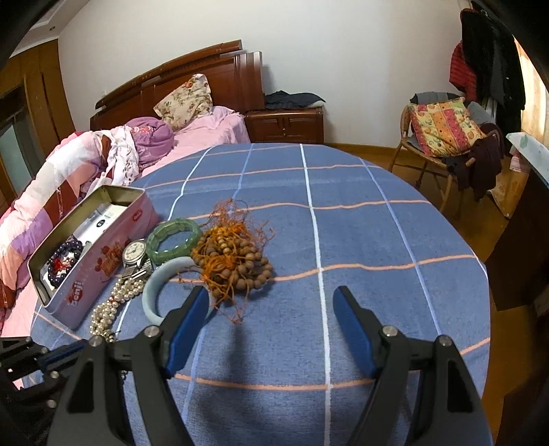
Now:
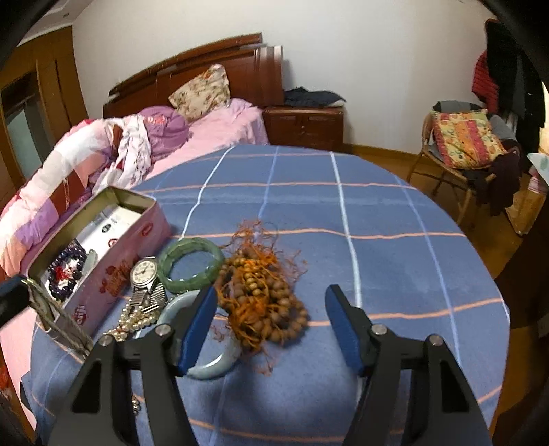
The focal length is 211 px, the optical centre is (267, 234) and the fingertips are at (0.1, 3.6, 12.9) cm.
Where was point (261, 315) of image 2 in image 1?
[229, 267]
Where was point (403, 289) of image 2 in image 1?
[364, 246]
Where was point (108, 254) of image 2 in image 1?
[102, 238]
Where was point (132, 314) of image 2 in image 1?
[123, 285]
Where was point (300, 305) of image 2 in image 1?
[265, 260]
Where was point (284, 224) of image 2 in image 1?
[254, 201]
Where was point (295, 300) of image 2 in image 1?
[261, 256]
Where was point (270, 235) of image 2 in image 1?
[242, 211]
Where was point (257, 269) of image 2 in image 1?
[228, 234]
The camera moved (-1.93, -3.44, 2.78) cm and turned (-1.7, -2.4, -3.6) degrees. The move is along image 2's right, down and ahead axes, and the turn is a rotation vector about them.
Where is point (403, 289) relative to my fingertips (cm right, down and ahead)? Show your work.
In image 1: (364, 246)
Lens distortion: too large to triangulate
Estimated depth ≈ 14.5 cm
Right of the camera ≈ 11.3 cm
Down from the camera ≈ 4.6 cm
Offset = (right, down, depth) − fingertips = (11.3, 4.6, 14.5) − (0.1, 3.6, 12.9) = (11.2, 1.0, 1.6) cm
Between the fingers? no
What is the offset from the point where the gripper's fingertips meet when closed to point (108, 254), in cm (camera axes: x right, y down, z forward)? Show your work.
In image 1: (102, 238)
Lens distortion: too large to triangulate
Estimated depth ≈ 16.0 cm
Right of the camera ≈ -15.4 cm
Down from the camera ≈ 2.0 cm
Offset = (right, down, depth) − fingertips = (-15.4, 2.0, 16.0) − (0.1, 3.6, 12.9) = (-15.5, -1.6, 3.1) cm
Between the fingers? no
